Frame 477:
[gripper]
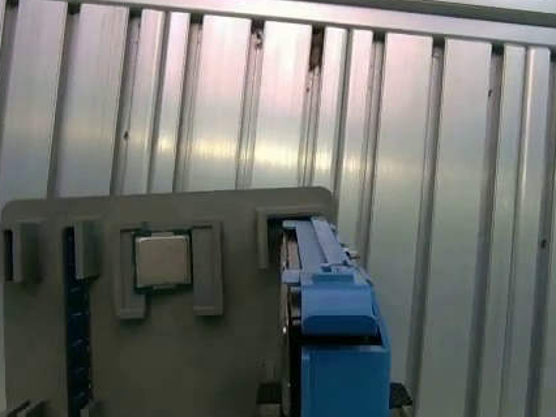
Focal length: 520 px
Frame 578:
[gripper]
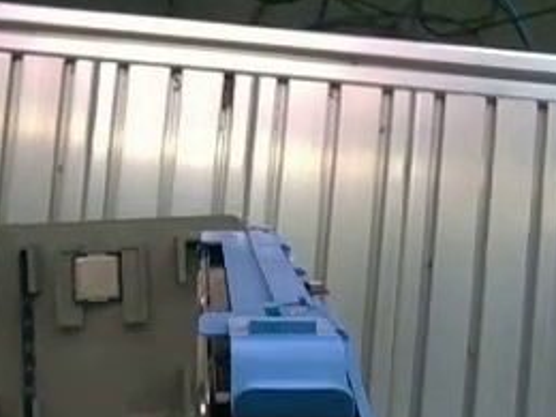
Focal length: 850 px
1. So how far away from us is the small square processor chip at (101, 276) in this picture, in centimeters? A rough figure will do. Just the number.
61
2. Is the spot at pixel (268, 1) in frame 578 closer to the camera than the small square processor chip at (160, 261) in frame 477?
No.
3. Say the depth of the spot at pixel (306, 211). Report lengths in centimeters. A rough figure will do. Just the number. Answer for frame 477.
32
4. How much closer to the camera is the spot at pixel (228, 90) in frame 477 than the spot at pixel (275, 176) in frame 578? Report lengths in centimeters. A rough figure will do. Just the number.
30
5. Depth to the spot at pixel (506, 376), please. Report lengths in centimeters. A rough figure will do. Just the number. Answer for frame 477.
33
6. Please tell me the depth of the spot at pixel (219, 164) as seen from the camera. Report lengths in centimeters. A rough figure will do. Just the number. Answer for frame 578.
64
